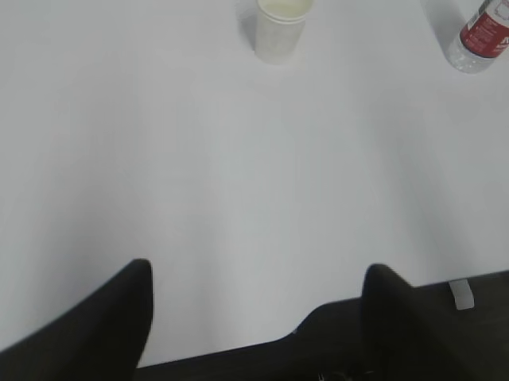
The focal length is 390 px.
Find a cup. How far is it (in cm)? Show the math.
Position in the image: (281, 17)
Endpoints: (256, 30), (302, 32)
Size in the image = √((302 − 256)² + (32 − 30)²) = 46 px
Actual size ≈ 5.7 cm
Distance from the camera = focal length × actual size ÷ size in the image = 390 × 5.7 ÷ 46 = 48.3 cm
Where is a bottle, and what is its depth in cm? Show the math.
Position in the image: (483, 39)
Endpoints: (468, 22), (502, 50)
Size in the image = √((502 − 468)² + (50 − 22)²) = 44 px
Actual size ≈ 5.8 cm
Distance from the camera = focal length × actual size ÷ size in the image = 390 × 5.8 ÷ 44 = 51.4 cm
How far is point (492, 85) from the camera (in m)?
0.551
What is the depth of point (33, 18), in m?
0.504
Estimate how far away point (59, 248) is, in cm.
38.1
